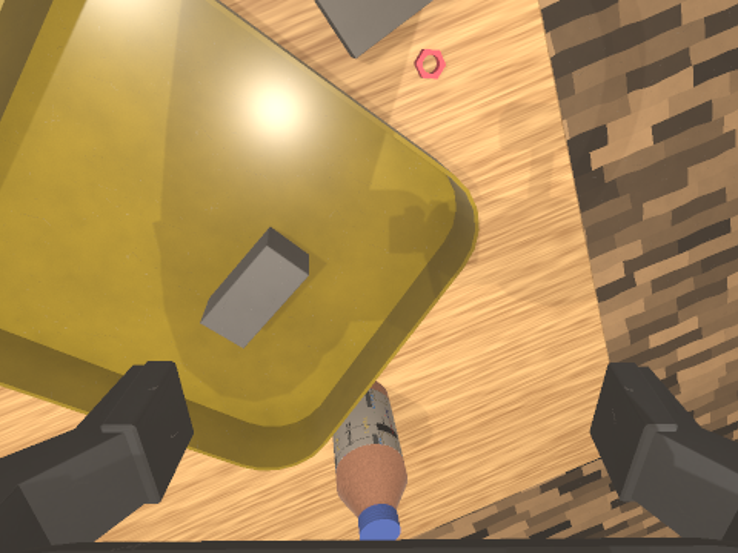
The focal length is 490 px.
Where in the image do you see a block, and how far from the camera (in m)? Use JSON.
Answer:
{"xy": [255, 288], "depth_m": 0.370}

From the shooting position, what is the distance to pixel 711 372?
149.5 centimetres

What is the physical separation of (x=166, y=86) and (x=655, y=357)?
1.546 metres

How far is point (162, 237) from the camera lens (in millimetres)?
388

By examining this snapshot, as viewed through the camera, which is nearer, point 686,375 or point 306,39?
point 306,39

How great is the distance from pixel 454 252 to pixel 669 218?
3.697 feet

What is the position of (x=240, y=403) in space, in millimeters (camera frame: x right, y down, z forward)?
(-118, 118, 463)

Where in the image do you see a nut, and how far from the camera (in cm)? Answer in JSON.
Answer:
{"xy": [437, 68], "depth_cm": 35.3}

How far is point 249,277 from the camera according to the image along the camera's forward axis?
0.366m

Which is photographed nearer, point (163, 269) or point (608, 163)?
point (163, 269)

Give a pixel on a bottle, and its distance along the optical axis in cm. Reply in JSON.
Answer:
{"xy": [371, 466], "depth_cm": 37.7}

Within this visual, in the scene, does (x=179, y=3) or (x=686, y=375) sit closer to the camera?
(x=179, y=3)

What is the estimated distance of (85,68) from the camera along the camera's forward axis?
0.335 m

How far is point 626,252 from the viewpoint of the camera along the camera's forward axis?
1264mm

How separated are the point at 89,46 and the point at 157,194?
0.101 m

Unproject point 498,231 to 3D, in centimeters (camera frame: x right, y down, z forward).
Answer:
(11.6, -4.0, 42.2)

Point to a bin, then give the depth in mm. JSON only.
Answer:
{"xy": [156, 206], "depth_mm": 378}

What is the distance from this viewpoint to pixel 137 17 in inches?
12.81

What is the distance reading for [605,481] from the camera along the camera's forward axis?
5.429 feet

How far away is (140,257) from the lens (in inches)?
15.48

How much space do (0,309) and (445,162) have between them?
0.363m
